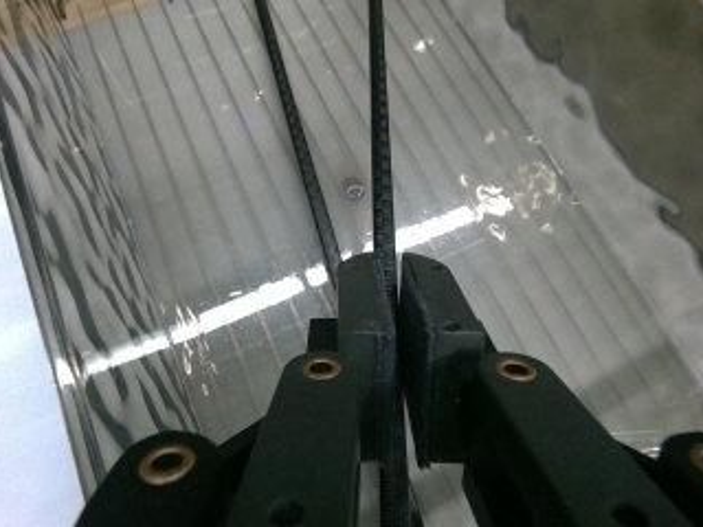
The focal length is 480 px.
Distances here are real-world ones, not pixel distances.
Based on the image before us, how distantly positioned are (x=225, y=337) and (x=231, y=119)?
0.08m

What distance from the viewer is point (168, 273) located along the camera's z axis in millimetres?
156

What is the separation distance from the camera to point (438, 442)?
0.08 meters

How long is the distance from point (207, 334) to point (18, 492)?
68mm

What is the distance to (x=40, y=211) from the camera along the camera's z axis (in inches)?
3.47

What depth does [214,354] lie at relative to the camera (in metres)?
0.15

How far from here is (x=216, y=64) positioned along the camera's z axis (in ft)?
0.61

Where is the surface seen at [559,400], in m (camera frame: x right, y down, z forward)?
(0.027, 0.018, 0.061)

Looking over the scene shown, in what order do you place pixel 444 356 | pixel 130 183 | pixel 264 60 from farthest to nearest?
pixel 264 60, pixel 130 183, pixel 444 356

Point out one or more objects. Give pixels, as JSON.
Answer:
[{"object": "thin black chopstick", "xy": [376, 132]}]

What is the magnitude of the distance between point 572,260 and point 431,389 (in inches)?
4.53

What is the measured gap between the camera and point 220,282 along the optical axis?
156 millimetres

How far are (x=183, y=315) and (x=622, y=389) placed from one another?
144mm

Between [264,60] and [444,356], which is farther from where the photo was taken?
[264,60]

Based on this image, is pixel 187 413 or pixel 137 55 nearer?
pixel 187 413

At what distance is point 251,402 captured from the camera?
14.5cm

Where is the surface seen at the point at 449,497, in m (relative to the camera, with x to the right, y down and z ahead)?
(0.029, 0.069, 0.140)

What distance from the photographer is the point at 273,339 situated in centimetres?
15.1
